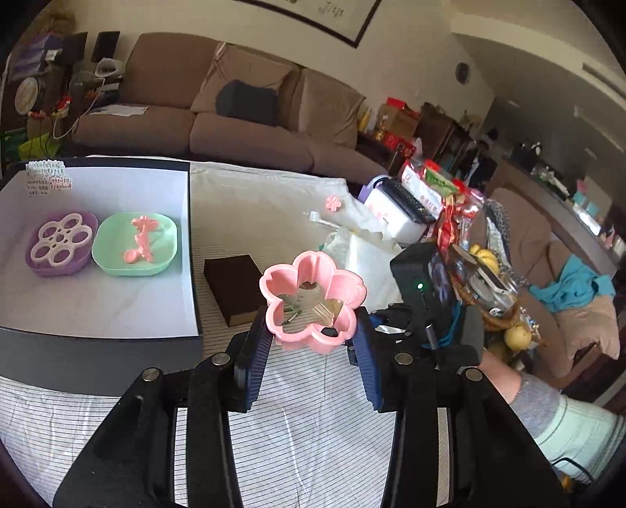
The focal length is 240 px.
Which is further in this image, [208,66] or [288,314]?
[208,66]

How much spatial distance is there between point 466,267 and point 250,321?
479mm

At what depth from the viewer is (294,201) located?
0.60m

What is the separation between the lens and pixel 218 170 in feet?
1.85

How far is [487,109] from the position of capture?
2693 mm

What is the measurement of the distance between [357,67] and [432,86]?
1.14 meters

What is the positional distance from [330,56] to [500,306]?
2.09 metres

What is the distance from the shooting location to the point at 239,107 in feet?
3.81

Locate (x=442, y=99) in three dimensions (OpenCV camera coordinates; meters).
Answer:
(1.666, -1.940, 2.274)

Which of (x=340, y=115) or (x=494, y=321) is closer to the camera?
(x=494, y=321)

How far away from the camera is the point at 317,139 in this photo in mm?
1520

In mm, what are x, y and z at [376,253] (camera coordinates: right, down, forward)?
(88, 1, 319)

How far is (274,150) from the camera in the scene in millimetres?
1109

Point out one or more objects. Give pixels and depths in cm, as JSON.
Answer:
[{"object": "fruit basket", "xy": [504, 312], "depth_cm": 42.3}, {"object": "cloth-covered table", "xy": [313, 430], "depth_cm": 20.5}, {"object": "brown sofa", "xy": [250, 129], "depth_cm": 109.1}]

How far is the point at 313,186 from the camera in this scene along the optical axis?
0.70 metres

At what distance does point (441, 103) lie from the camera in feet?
7.54

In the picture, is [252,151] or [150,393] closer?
[150,393]

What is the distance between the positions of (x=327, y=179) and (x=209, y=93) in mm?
1051
